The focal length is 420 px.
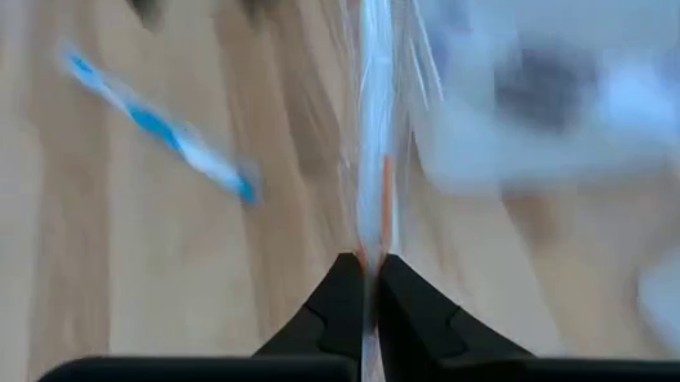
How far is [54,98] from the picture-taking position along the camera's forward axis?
31.4cm

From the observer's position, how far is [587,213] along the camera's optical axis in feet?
0.95

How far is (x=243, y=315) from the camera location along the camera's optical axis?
9.82 inches

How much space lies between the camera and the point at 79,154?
0.29 metres

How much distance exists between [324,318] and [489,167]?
9.60 inches

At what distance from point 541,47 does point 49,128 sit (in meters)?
0.35

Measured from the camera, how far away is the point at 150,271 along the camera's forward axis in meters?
0.26

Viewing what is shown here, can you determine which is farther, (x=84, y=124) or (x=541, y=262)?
(x=84, y=124)

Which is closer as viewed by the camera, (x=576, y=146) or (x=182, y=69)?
(x=576, y=146)

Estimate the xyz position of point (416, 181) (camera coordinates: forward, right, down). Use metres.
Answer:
(0.295, 0.053, -0.007)

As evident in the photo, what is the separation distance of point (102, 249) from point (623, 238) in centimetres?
34.2

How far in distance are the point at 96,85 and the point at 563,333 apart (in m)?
0.37

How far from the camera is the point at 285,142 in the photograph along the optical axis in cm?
30.5

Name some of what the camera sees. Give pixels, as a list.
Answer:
- wrapped orange toothbrush (370, 160)

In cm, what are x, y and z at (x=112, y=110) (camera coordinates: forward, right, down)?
(31.1, -17.1, -6.1)

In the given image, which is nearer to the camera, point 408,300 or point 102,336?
point 408,300

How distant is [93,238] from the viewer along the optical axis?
0.873 feet

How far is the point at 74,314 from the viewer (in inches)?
9.62
